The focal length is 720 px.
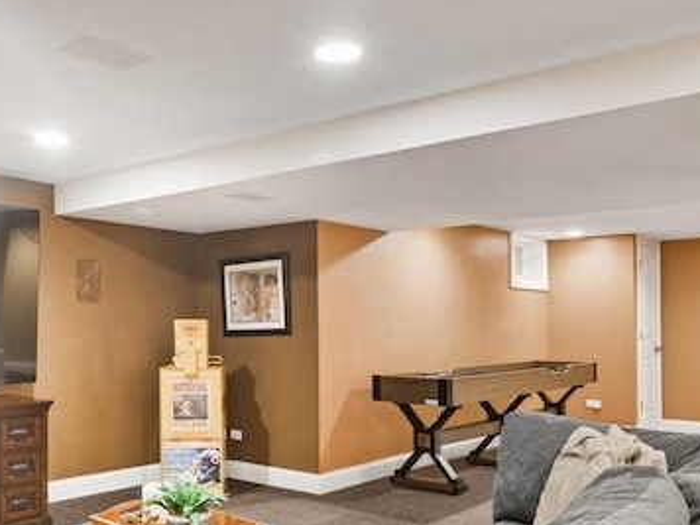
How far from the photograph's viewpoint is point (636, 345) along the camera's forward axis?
8.10 meters

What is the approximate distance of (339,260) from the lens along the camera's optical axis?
5633 millimetres

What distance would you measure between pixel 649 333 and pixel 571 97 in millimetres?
6097

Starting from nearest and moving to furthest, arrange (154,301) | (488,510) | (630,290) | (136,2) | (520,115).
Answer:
(136,2) < (520,115) < (488,510) < (154,301) < (630,290)

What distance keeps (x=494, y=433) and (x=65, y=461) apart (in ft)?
12.8

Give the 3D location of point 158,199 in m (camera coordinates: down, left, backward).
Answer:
(-0.40, 1.23, -4.55)

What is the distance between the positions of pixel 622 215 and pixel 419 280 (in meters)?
1.94

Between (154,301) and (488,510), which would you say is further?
(154,301)

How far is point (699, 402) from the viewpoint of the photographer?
27.3 feet

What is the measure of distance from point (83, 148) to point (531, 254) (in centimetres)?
574

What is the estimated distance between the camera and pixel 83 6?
2.37 meters

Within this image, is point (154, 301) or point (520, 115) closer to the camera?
point (520, 115)

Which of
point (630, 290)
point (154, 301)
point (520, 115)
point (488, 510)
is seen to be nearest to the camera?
point (520, 115)

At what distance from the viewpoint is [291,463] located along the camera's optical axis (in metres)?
5.44

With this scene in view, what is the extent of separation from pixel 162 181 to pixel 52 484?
92.4 inches

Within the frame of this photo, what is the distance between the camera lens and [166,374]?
512 cm

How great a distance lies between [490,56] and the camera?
2.92 m

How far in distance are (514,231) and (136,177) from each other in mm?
4640

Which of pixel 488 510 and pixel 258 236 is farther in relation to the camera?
pixel 258 236

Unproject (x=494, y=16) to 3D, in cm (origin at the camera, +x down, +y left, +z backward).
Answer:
(-83, -49, -258)

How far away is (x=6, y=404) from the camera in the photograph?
159 inches

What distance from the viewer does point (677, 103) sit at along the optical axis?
9.43 ft

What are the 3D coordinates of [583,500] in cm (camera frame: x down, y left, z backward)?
(63, -61, -190)
